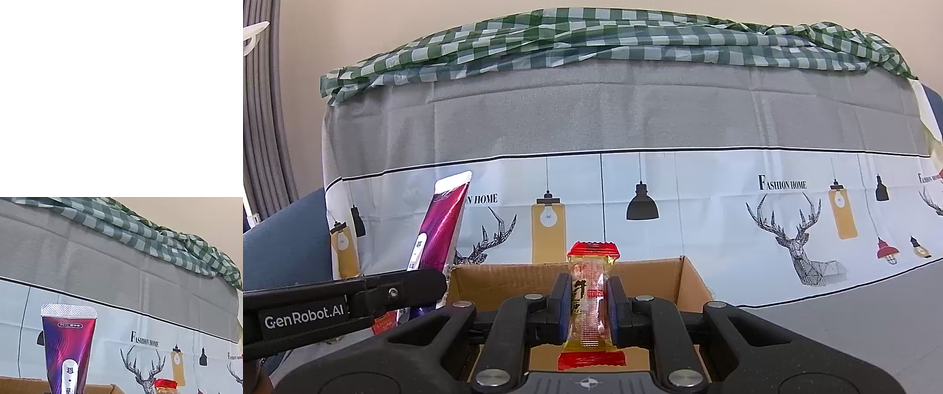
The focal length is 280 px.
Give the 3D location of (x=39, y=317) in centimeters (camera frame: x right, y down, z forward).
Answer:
(-17.7, 4.7, 57.1)

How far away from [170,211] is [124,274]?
0.442m

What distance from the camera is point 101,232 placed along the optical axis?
26.63 inches

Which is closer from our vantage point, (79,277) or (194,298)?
(79,277)

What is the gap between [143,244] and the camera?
774mm

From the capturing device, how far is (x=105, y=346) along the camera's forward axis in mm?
673

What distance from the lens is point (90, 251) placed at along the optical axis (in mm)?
661

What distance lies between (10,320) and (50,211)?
0.258m

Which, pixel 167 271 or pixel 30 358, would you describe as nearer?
pixel 30 358

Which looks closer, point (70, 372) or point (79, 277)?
point (70, 372)

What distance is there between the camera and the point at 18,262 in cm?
53.9

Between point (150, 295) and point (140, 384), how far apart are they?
25.9 centimetres

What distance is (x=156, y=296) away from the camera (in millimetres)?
826

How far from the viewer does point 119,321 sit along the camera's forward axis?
715 mm

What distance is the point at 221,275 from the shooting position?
1133 mm

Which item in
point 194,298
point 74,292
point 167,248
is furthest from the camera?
point 194,298

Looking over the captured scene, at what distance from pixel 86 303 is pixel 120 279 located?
0.126 m

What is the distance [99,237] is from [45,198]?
17.5 centimetres

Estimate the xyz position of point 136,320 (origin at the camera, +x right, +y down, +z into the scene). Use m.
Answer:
(0.040, 0.069, 0.757)

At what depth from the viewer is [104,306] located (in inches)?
27.08

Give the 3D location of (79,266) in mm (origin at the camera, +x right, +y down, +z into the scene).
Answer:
(-98, -70, 640)

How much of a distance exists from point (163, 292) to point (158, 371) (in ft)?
0.790

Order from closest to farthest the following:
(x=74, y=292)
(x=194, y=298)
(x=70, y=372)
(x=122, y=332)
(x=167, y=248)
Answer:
(x=70, y=372) < (x=74, y=292) < (x=122, y=332) < (x=167, y=248) < (x=194, y=298)
